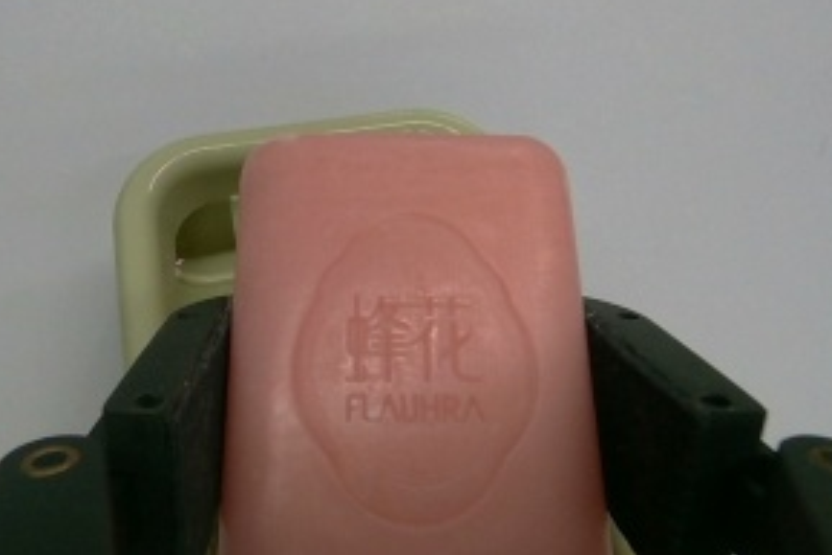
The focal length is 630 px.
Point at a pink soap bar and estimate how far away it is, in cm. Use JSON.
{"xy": [416, 521], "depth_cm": 7.3}
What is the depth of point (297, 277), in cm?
8.1
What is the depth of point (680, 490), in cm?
6.9
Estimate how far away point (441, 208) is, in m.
0.08
